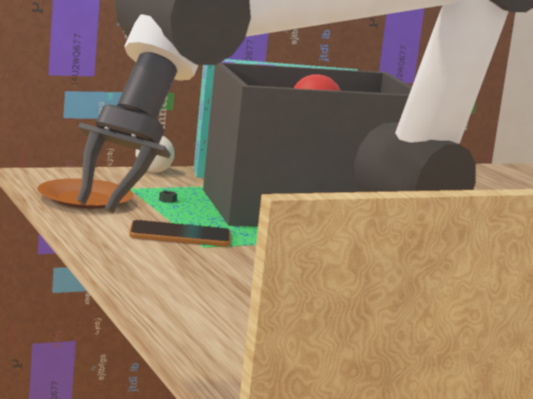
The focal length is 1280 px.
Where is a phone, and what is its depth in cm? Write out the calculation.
Pixel: (180, 233)
Endpoints: (130, 228), (230, 237)
Span in pixels = √((230 − 130)² + (237 − 228)²) = 100 px
Actual span ≈ 14.7 cm
Distance = focal length × actual span ÷ span in pixels = 1280 × 14.7 ÷ 100 = 188.2 cm
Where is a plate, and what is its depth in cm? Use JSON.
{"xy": [71, 189], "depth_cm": 206.7}
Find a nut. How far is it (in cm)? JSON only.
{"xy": [167, 196], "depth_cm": 206.4}
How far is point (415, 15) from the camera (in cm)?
271.3
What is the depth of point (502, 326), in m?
1.326
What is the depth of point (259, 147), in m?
1.954
